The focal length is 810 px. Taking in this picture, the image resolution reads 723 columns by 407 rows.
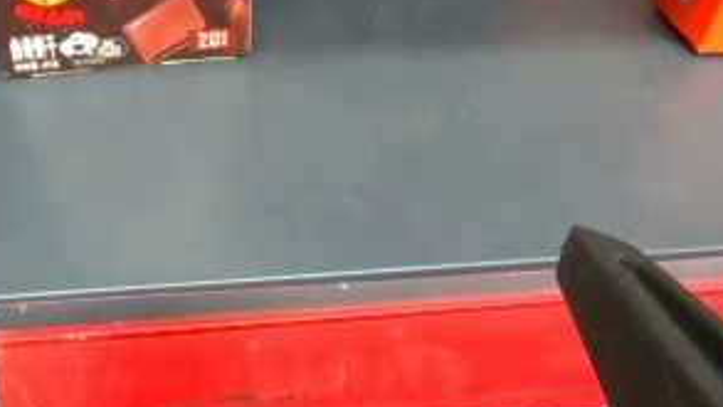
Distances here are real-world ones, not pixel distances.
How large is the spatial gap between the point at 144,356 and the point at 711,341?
137 millimetres

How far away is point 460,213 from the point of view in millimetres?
240

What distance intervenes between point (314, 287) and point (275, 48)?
11.6 centimetres

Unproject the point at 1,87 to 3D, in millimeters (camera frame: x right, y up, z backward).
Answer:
(-120, 40, -259)

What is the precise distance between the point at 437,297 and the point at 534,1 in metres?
0.17

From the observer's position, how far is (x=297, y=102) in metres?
0.27

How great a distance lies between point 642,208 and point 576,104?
51 millimetres

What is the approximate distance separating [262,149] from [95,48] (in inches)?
2.74

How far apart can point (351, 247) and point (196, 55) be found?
0.10 m

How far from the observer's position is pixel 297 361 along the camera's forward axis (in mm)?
212

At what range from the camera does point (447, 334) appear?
0.22 meters

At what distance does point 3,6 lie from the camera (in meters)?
0.25

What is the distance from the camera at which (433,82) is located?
0.950ft

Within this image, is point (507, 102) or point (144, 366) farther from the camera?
point (507, 102)

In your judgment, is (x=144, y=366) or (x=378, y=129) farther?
(x=378, y=129)

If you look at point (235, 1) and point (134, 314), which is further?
point (235, 1)

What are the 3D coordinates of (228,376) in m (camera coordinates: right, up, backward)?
(-0.035, -0.045, -0.208)

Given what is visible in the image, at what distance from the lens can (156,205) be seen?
8.89 inches

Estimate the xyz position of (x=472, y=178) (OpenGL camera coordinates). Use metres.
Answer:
(0.032, 0.007, -0.252)

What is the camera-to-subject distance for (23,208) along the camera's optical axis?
0.716 feet

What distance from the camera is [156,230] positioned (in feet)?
0.72
